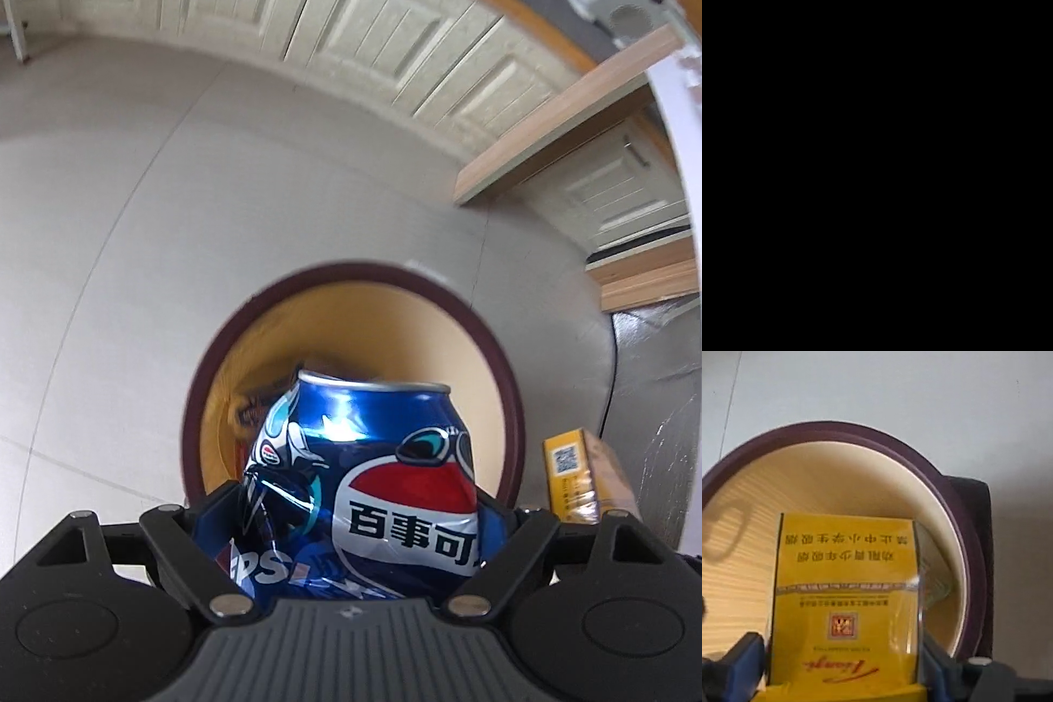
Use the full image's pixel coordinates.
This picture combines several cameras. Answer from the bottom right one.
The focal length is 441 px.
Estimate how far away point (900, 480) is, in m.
0.336
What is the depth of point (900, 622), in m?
0.129
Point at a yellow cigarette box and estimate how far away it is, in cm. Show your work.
Position in the image: (847, 597)
Edges: (770, 637), (922, 637)
Size in the image = 922 − 770 = 152 px
Actual size ≈ 4.6 cm
Depth = focal length × actual size ÷ size in the image = 441 × 4.6 ÷ 152 = 13.3 cm
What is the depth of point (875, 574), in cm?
13.8
